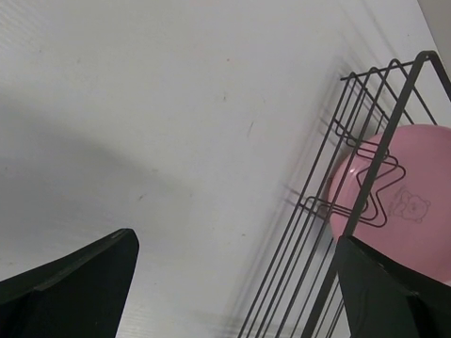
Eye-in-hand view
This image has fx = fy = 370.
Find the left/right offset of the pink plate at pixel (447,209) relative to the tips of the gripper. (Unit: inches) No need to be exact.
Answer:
10 in to the right.
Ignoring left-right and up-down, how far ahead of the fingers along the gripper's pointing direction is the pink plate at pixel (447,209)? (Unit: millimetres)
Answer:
Approx. 197 mm.
